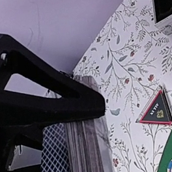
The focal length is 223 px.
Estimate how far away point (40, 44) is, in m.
0.592
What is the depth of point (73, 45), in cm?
62.7
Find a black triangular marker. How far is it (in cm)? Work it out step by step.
Pixel: (157, 109)
Edges: (155, 124), (157, 91)
Apparent span = sqrt((157 - 155)^2 + (124 - 91)^2) = 33 px
Actual span ≈ 4.9 cm
Depth = focal length * actual span / apparent span = 223 * 4.9 / 33 = 33.1 cm
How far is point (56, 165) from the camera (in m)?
0.118
